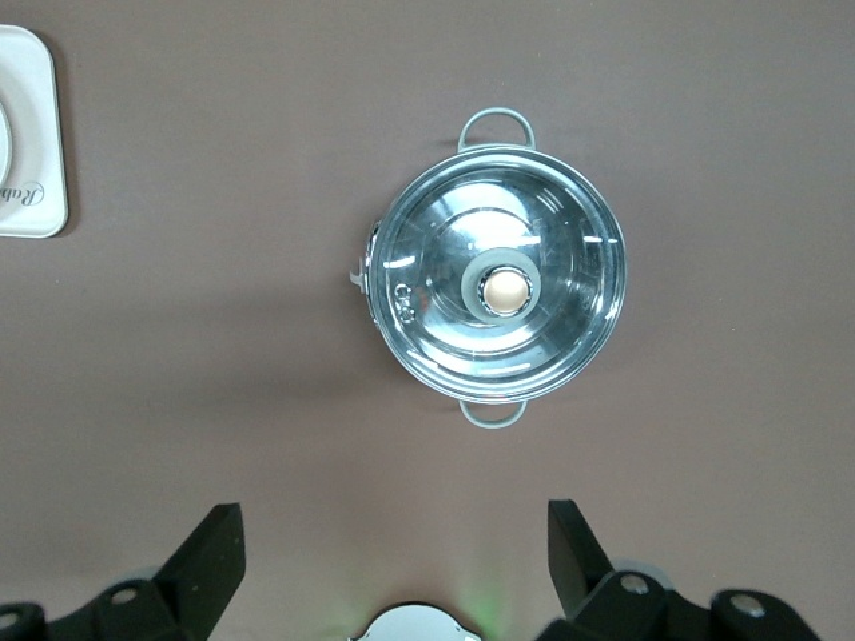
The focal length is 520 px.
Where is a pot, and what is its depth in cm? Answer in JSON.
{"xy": [490, 277], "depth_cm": 43.9}
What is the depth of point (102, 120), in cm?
56.7
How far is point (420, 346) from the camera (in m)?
0.53
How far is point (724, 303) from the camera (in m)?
0.62
